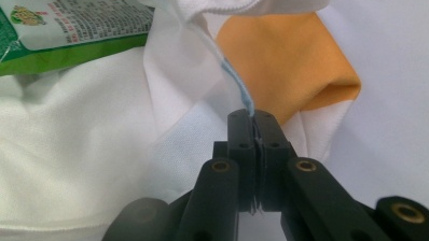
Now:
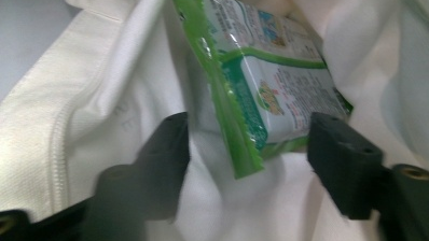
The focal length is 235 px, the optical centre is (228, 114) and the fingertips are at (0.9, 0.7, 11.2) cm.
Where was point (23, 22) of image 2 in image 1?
out of view
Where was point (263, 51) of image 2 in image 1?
out of view
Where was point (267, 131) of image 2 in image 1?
[19, 37]
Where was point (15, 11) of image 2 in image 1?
out of view
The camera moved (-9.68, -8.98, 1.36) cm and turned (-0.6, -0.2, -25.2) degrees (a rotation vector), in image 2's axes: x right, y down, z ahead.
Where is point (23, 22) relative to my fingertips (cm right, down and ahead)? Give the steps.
In image 1: out of view, so can't triangulate
Estimated depth ≈ 19.2 cm
Right of the camera ≈ -16.9 cm
Down from the camera ≈ -7.7 cm
Offset = (right, down, depth) - fingertips = (-16.9, -7.7, 19.2) - (0.9, 0.7, 11.2) = (-17.8, -8.4, 8.0) cm
Between the fingers? no
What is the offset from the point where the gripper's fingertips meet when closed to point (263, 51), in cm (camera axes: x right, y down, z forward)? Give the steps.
In image 1: out of view, so can't triangulate
Estimated depth ≈ 13.6 cm
Right of the camera = (x - centre x) · depth / focal length = (263 - 228) · 13.6 / 235 = 2.0 cm
Down from the camera = (y - centre y) · depth / focal length = (51 - 114) · 13.6 / 235 = -3.6 cm
Offset = (right, down, depth) - fingertips = (2.0, -3.6, 13.6) - (0.9, 0.7, 11.2) = (1.1, -4.3, 2.4) cm
Between the fingers? no
